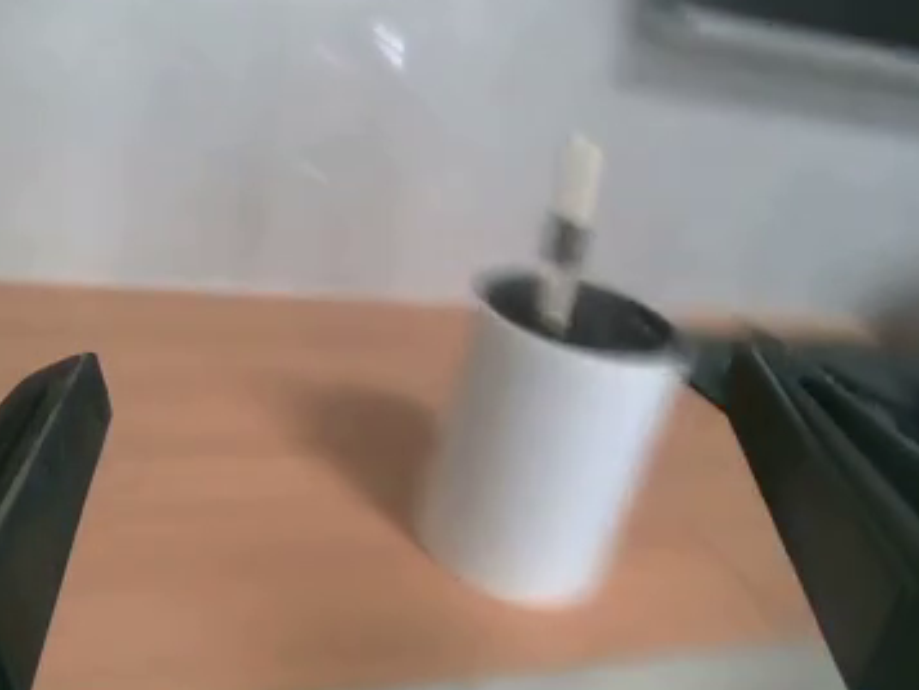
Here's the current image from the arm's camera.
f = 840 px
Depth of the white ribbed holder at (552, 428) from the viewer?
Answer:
536 mm
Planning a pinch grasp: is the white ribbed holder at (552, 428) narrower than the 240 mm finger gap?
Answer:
yes
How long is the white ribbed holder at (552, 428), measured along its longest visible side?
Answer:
228 mm
